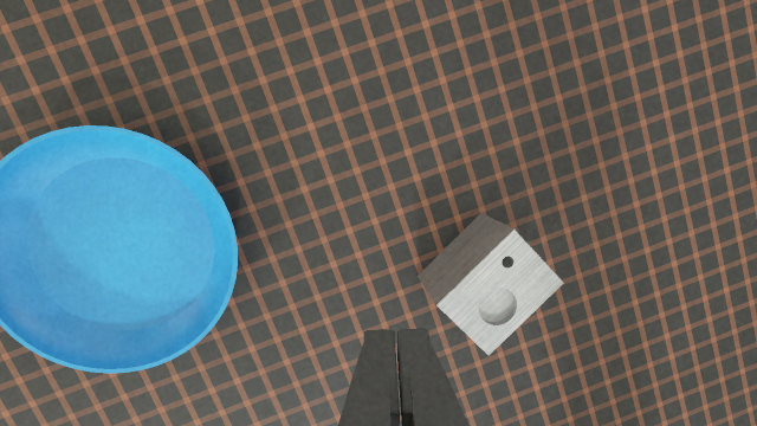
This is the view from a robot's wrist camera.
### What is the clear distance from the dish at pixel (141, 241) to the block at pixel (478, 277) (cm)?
11.8 centimetres

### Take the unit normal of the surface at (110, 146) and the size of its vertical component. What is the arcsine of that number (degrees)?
46 degrees

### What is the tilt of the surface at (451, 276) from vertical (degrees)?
0 degrees

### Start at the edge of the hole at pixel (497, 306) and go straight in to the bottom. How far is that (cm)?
0.5 centimetres

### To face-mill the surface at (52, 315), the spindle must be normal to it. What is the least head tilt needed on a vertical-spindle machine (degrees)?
41 degrees

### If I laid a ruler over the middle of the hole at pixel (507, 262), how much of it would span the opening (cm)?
0.7 centimetres

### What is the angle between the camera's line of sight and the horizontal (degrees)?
78 degrees

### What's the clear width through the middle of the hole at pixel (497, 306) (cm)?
2.3 centimetres

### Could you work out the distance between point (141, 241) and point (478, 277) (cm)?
20.9 centimetres

